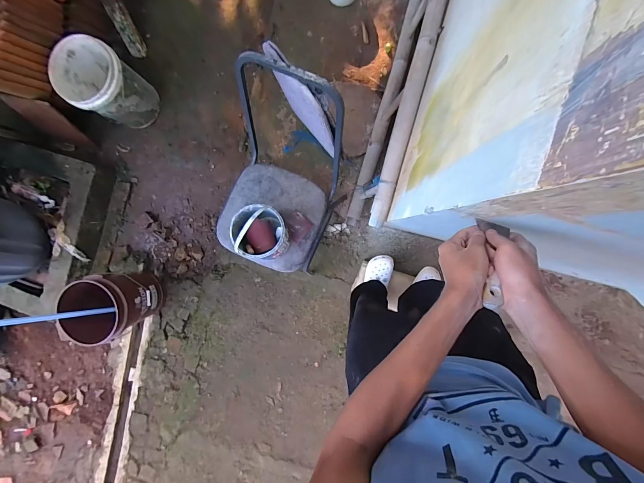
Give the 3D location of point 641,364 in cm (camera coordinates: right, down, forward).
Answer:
(162.5, 62.3, 149.0)

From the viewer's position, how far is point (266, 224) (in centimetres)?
106.2

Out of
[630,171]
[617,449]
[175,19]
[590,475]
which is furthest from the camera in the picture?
[175,19]

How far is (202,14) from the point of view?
1.595 m

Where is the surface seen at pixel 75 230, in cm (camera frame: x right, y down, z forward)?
(-132.5, -5.8, 157.9)

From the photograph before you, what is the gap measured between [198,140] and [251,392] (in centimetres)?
145.2

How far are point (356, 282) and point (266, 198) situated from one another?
0.592 metres

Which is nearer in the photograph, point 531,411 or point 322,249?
point 531,411

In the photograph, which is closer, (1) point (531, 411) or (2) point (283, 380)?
(1) point (531, 411)

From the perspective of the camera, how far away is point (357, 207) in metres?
1.471

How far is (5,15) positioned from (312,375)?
209.2 centimetres

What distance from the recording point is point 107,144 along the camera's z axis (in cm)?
162.6

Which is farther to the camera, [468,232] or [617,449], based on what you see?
[468,232]

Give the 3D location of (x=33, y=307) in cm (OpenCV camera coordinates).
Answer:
(-163.1, 37.3, 165.7)

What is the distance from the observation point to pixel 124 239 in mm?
1694

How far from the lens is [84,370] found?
5.802 ft

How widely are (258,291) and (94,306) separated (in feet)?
2.602

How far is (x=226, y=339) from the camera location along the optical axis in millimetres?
1657

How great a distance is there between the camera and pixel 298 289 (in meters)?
1.623

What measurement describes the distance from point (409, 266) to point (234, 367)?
1.128m

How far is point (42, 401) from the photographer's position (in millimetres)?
1765

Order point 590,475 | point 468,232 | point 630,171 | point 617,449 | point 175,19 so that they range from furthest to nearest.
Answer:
point 175,19, point 468,232, point 617,449, point 590,475, point 630,171

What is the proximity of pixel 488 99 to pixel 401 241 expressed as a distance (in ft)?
3.731
